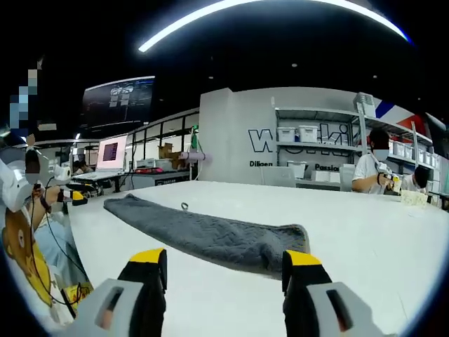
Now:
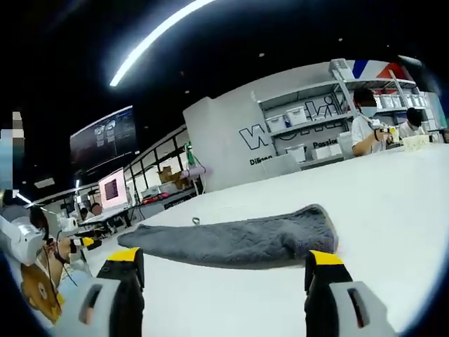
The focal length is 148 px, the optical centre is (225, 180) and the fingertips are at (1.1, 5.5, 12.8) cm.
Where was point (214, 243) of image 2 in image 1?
[197, 234]
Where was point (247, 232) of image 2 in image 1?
[230, 232]
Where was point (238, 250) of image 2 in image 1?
[218, 247]
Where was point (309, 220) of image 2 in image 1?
[290, 238]
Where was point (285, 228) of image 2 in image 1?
[266, 238]
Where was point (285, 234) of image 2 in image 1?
[265, 244]
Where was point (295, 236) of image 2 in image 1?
[273, 248]
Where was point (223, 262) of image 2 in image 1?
[202, 253]
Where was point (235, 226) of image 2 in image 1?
[221, 222]
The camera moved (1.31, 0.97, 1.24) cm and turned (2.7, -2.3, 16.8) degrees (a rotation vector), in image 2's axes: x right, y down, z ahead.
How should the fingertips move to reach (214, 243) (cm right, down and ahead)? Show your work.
Match in image 1: (197, 234)
Lens distortion: small
Corrected for the turn = (197, 234) rotated by (-2.7, 2.3, -16.8) degrees = (221, 247)
Parallax in x = 221 - 214 = 7 px, too small to triangulate
Depth by eye ≈ 29.2 cm
Right of the camera ≈ -2.4 cm
Down from the camera ≈ 13.4 cm
From the fingertips = (right, down, depth) - fingertips = (-2.4, 13.4, 29.2) - (1.1, 5.5, 12.8) = (-3.5, 7.9, 16.4) cm
Between the fingers? no
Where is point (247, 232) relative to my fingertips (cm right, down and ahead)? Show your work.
Match in image 1: (230, 232)
Lens distortion: small
Corrected for the turn = (230, 232) rotated by (-2.7, 2.3, -16.8) degrees = (252, 235)
Parallax in x = 252 - 247 = 5 px, too small to triangulate
Depth by eye ≈ 28.8 cm
Right of the camera ≈ 4.4 cm
Down from the camera ≈ 10.7 cm
From the fingertips = (right, down, depth) - fingertips = (4.4, 10.7, 28.8) - (1.1, 5.5, 12.8) = (3.3, 5.2, 16.0) cm
Between the fingers? no
